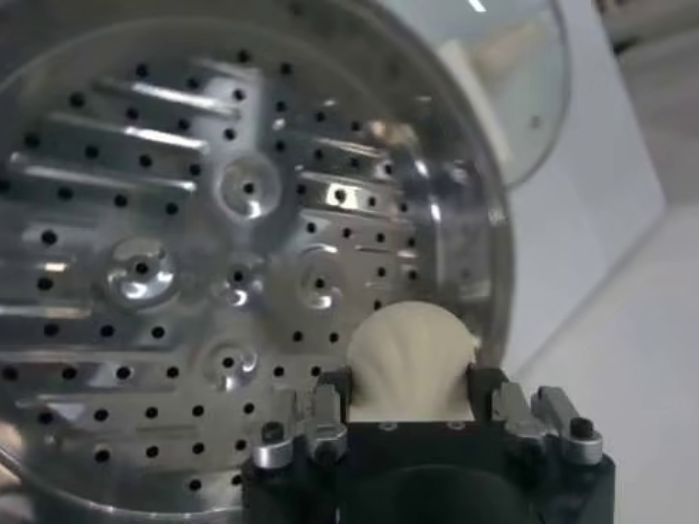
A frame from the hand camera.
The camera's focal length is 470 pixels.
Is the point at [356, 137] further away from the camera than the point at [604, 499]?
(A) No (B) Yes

(B)

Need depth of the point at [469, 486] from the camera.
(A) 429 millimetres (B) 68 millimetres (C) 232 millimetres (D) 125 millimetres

(D)

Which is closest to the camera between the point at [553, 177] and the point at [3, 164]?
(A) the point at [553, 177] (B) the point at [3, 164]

(B)

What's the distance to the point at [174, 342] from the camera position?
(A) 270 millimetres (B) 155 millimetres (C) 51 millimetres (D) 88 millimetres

(A)

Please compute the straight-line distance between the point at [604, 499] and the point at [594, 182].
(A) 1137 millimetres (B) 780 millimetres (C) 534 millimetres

(C)

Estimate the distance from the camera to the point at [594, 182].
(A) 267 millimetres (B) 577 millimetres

(B)

